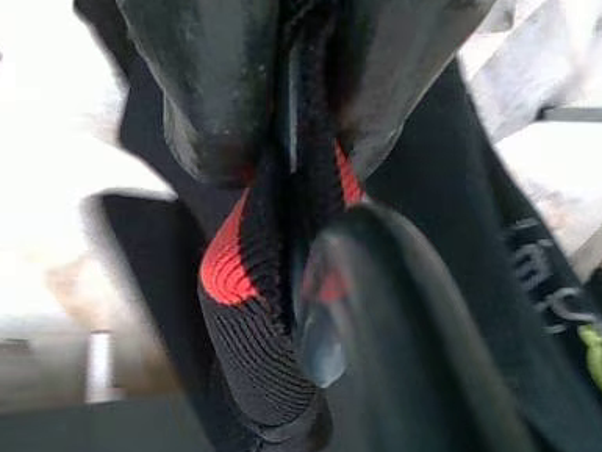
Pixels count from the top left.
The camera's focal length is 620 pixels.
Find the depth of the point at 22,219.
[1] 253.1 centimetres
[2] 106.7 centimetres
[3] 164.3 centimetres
[2] 106.7 centimetres
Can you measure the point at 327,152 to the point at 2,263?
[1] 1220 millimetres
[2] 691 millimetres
[1] 1220 millimetres
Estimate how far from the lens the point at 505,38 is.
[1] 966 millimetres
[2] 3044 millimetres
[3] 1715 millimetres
[1] 966 millimetres
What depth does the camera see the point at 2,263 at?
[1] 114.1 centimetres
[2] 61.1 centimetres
[1] 114.1 centimetres
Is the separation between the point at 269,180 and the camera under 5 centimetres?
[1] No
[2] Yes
[1] No
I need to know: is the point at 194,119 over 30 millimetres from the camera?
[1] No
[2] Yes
[2] Yes
